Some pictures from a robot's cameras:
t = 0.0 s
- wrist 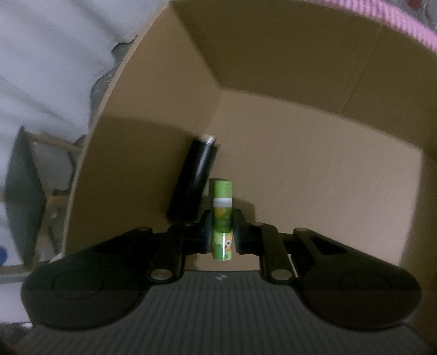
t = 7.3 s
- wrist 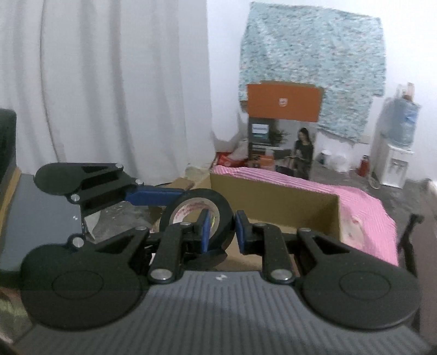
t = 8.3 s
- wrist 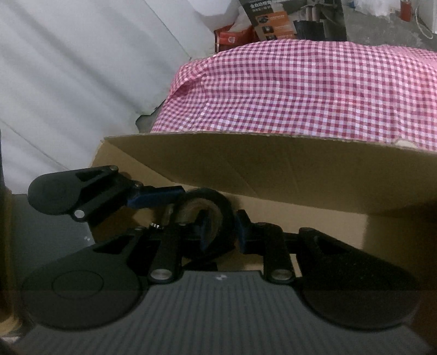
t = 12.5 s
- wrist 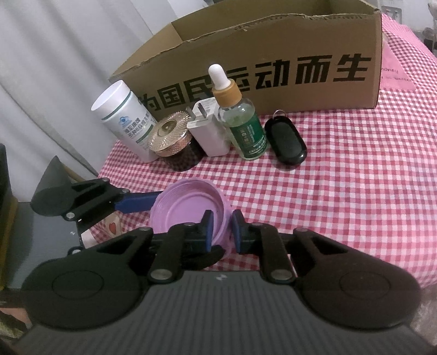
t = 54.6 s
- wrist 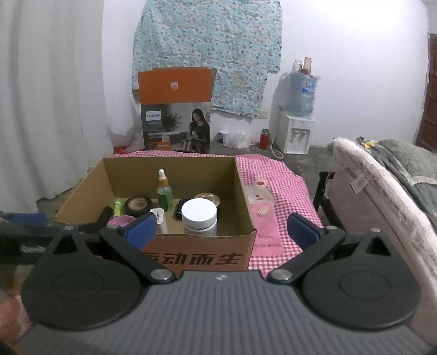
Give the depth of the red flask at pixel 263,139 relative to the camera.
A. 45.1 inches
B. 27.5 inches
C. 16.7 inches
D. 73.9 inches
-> D. 73.9 inches
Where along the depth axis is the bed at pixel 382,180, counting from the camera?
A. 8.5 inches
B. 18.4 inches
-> B. 18.4 inches
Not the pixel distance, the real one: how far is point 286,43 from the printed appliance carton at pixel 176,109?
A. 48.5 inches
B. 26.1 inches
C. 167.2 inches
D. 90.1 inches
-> A. 48.5 inches
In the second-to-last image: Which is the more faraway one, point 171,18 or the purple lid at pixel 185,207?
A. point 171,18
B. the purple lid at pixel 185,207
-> A. point 171,18
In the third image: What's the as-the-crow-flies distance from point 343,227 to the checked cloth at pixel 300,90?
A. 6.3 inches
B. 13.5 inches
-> A. 6.3 inches
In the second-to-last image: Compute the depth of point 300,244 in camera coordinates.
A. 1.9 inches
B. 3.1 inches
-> B. 3.1 inches
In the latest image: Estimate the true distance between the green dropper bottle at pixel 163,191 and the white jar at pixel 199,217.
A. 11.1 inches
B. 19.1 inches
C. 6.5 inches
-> C. 6.5 inches
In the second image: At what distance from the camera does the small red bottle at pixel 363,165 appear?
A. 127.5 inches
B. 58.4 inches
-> B. 58.4 inches
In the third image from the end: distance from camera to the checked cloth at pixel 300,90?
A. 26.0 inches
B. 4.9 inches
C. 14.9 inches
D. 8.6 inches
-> D. 8.6 inches
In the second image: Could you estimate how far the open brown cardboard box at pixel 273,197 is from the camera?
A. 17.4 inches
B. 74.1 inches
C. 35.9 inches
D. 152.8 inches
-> A. 17.4 inches
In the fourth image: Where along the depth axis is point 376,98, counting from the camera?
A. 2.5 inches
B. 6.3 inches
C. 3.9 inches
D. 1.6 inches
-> B. 6.3 inches
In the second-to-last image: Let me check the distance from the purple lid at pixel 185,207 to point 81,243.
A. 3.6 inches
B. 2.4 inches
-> A. 3.6 inches
